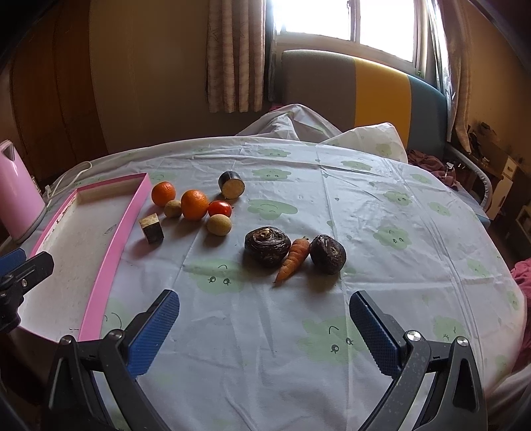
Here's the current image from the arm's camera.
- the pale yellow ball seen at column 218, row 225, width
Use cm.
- Approx. 3.0 cm
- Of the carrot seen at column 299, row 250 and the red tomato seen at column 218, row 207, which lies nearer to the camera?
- The carrot
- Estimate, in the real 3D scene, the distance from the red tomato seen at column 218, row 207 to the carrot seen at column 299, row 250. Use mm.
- Approx. 115 mm
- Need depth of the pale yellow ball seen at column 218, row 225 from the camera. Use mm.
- Approx. 231 mm
